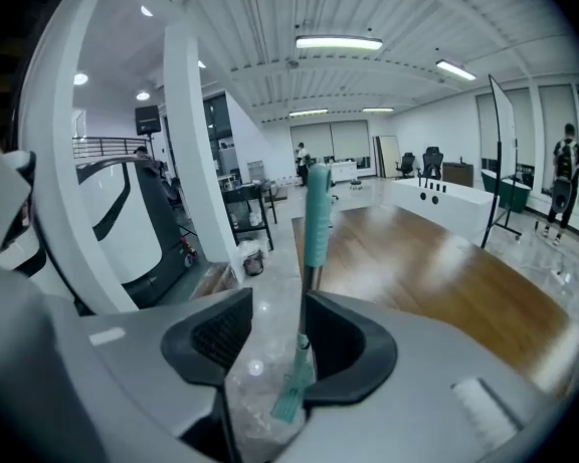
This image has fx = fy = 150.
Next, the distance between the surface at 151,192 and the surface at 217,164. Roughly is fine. The vector from the surface at 151,192 to the surface at 217,164 has a length of 6273 mm.
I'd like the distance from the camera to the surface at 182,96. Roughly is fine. Seen from the camera, the surface at 182,96 lies at a depth of 710 mm.
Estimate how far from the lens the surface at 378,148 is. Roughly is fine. The distance between the lens and the surface at 378,148 is 4805 mm.
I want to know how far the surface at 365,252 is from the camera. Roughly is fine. Looking through the camera, the surface at 365,252 is about 453 mm away.
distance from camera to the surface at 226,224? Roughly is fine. The photo places the surface at 226,224 at a depth of 1326 mm.
